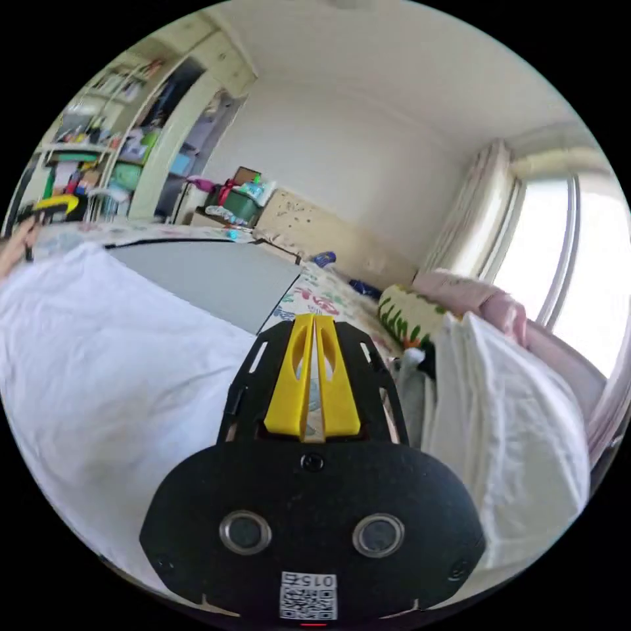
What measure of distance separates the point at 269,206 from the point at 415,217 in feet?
6.15

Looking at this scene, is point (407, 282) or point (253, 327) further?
point (407, 282)

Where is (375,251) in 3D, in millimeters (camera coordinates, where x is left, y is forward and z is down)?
(-737, 2158, -874)

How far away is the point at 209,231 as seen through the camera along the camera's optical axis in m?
1.06

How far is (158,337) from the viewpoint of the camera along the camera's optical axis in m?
0.23

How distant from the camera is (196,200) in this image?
1.68 metres

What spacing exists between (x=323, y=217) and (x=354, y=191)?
1.717ft

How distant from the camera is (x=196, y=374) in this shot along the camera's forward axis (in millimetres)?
229

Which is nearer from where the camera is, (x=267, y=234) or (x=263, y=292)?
(x=263, y=292)

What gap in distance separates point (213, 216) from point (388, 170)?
218.1 cm

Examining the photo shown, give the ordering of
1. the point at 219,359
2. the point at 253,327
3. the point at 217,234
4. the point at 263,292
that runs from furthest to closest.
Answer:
the point at 217,234
the point at 263,292
the point at 253,327
the point at 219,359

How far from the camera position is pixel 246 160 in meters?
1.82

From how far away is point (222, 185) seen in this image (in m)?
1.66

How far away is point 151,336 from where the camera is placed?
0.724 feet

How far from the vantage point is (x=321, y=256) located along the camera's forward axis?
2096 millimetres

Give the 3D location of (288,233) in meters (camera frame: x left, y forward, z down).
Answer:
(0.349, 2.094, -1.073)

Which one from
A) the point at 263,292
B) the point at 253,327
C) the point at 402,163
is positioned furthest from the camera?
the point at 402,163

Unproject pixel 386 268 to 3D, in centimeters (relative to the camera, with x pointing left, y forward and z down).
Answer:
(-89.2, 220.5, -67.1)

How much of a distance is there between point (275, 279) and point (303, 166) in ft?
6.71

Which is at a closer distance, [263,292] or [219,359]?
[219,359]

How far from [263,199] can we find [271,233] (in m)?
0.60

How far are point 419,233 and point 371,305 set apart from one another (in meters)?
1.44

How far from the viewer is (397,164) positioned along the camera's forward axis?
1.75 meters
